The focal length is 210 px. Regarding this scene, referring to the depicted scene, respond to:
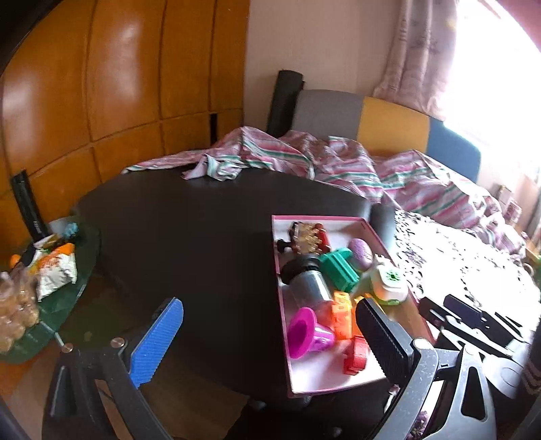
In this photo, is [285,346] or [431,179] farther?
[431,179]

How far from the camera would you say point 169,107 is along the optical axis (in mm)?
819

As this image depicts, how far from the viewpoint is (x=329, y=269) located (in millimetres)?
281

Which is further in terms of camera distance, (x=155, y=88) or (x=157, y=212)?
(x=155, y=88)

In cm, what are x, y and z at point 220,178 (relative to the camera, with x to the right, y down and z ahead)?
(-14.2, -17.3, 58.8)

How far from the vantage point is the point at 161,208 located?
1.481ft

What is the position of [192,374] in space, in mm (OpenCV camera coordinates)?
(-84, 151, 181)

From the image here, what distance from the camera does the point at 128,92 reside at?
22.64 inches

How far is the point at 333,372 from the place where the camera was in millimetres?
184

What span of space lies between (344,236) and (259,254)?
0.559 feet

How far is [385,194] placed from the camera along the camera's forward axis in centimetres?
66.2

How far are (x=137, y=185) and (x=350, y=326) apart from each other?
683 millimetres

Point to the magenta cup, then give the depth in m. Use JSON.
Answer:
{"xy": [306, 332], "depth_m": 0.187}

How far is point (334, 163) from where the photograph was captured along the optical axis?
29.15 inches

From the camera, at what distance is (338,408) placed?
152 millimetres

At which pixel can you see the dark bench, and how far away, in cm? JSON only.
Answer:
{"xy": [188, 237], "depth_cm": 37.1}

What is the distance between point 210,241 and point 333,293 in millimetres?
225

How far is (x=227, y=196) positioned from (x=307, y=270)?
327mm

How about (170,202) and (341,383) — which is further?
(170,202)
